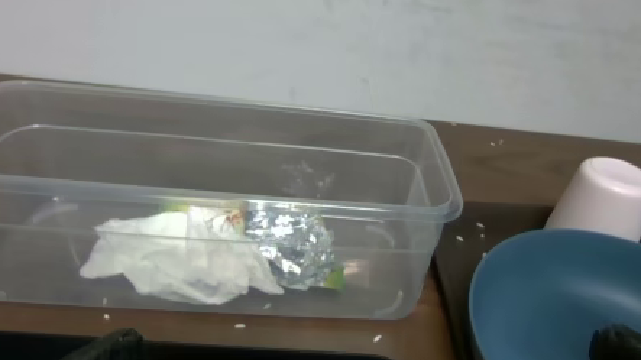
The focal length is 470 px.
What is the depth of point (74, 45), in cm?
54.9
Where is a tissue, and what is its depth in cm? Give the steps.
Position in the image: (174, 260)
Endpoints: (95, 244), (267, 261)
Span in the image = sqrt((267 - 95)**2 + (261 - 244)**2) = 173 px
Physical span ~ 9.5 cm
Depth = focal length * physical span / span in the image = 470 * 9.5 / 173 = 25.8 cm
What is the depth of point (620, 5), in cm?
54.9
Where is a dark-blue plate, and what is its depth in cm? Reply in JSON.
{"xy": [601, 315], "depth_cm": 33.6}
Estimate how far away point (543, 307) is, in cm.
33.2
